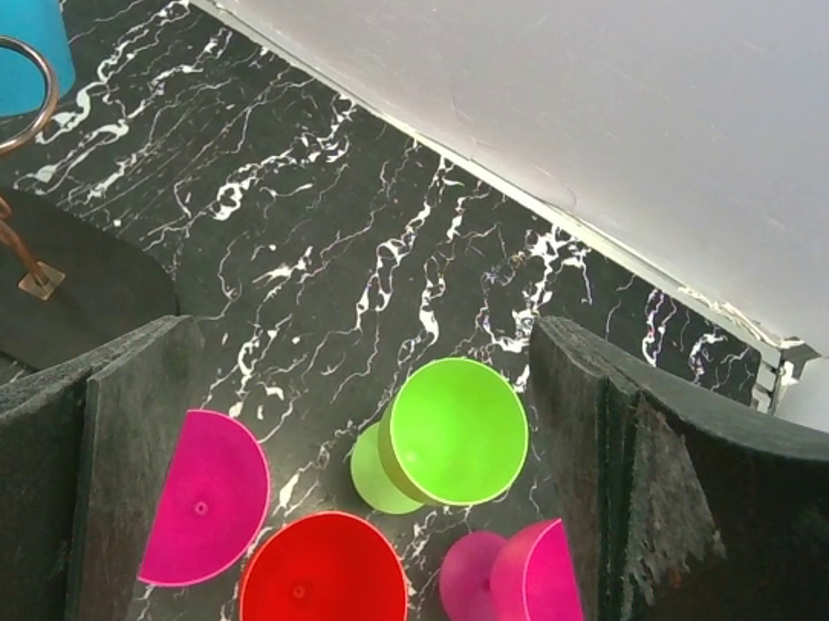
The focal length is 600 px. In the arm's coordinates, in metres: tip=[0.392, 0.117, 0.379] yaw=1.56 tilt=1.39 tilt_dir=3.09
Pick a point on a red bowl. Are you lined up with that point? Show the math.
Red bowl: at (326, 568)
Going straight down, the gripper lands at: (277, 504)
Gap right in the picture: about 0.029 m
Gap up in the picture: about -0.046 m
Picture right, in the arm's axes = (cos(yaw), sin(yaw)) = (cos(1.56), sin(1.56)) = (0.011, 1.000)
Picture up, in the arm's axes = (-sin(yaw), cos(yaw)) = (-1.000, 0.011)
Move = gap right * picture right + gap up * picture up = 0.029 * (0.011, 1.000) + (-0.046) * (-1.000, 0.011) = (0.046, 0.028) m
Goal = tip + move = (0.392, 0.117) + (0.046, 0.028) = (0.438, 0.145) m
Length of the move = sqrt(0.046^2 + 0.028^2) = 0.054 m
Lined up (within 0.02 m)? 0.054 >= 0.02, so no
